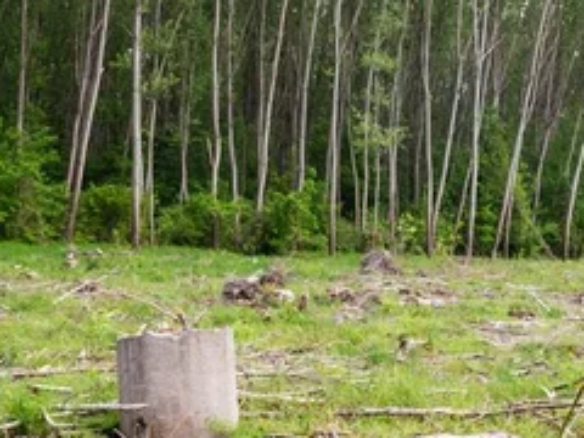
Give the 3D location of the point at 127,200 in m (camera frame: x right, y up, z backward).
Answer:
(-4.88, 0.55, -30.08)

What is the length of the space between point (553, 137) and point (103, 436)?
4237 centimetres

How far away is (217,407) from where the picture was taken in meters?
6.72

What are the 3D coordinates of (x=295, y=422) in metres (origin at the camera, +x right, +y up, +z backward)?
(0.04, -1.51, -7.16)

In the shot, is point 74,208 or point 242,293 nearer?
point 242,293

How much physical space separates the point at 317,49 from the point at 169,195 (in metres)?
10.6

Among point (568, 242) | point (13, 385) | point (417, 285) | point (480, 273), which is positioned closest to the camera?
point (13, 385)

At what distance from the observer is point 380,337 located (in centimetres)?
1156

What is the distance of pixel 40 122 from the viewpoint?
38.5 metres

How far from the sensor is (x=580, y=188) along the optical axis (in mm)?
44255

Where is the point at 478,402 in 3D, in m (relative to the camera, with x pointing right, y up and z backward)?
(1.57, -1.56, -7.89)

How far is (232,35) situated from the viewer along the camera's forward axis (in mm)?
36990

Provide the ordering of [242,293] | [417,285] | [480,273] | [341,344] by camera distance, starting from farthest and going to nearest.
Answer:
[480,273] > [417,285] > [242,293] > [341,344]

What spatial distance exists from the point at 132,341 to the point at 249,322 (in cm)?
577

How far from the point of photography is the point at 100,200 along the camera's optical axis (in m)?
30.1

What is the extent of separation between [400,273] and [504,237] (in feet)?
55.7

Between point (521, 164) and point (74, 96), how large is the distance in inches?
786

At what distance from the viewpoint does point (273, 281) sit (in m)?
15.6

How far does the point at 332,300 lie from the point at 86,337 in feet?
16.1

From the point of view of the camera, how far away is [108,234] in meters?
29.5

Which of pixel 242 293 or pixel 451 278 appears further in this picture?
pixel 451 278

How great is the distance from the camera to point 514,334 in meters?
12.3

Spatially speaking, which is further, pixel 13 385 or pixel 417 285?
pixel 417 285
